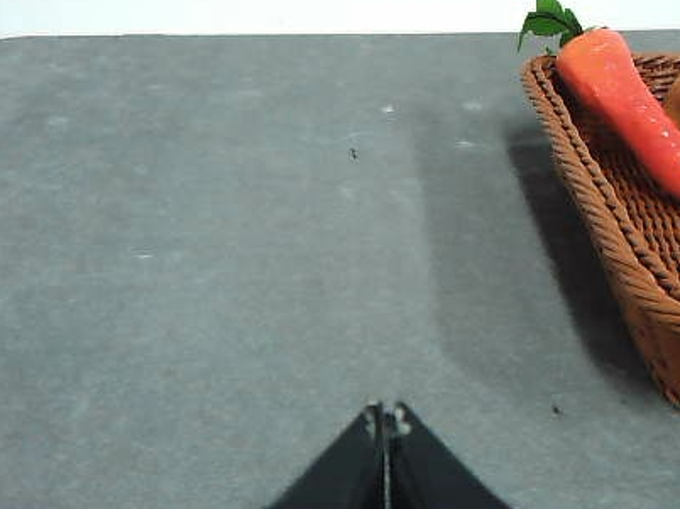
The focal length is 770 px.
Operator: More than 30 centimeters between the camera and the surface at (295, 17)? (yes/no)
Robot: yes
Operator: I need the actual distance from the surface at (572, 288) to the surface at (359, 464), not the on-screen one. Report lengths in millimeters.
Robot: 285
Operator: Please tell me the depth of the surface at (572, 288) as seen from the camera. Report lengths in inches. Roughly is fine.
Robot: 14
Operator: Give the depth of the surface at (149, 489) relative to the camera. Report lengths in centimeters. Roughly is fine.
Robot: 27
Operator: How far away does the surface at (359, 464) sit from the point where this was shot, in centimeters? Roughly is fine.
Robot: 10
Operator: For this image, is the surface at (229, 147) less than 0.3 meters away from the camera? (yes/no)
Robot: no
